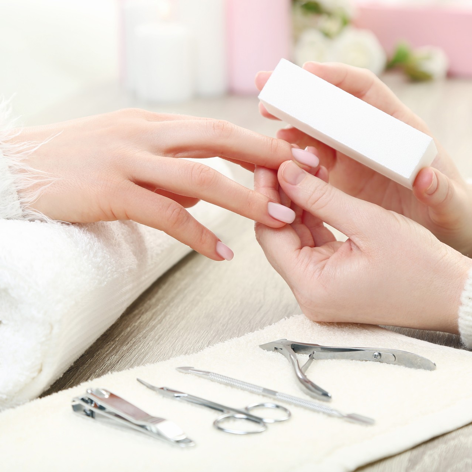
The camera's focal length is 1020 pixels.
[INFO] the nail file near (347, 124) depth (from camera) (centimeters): 57.5
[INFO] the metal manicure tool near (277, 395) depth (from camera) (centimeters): 49.2
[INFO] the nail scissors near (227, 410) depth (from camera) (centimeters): 47.9
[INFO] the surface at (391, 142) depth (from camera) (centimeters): 57.4
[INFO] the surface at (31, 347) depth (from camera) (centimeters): 49.9
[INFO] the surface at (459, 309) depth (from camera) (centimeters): 55.9
